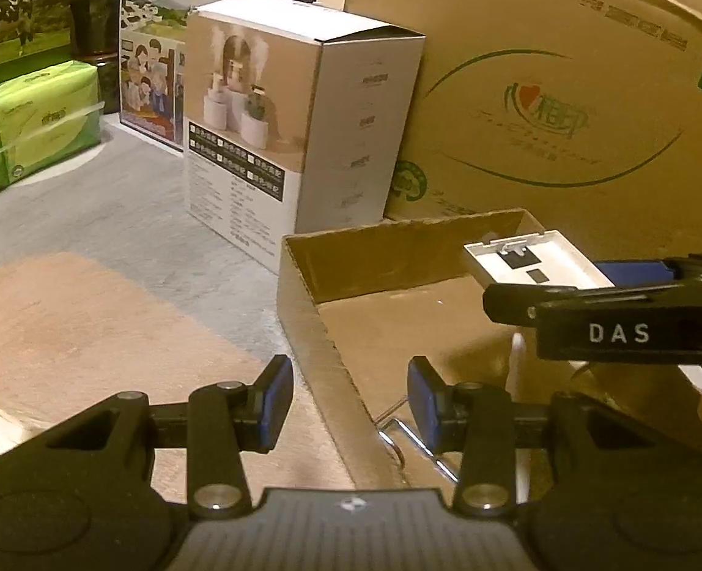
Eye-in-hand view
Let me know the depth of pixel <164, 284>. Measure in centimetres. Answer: 32.1
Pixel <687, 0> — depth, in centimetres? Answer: 20.7
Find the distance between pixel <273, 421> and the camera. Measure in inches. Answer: 4.4
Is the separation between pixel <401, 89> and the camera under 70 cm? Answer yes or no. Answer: yes
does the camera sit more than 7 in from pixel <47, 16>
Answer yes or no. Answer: yes
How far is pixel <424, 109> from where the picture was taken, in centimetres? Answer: 36.4
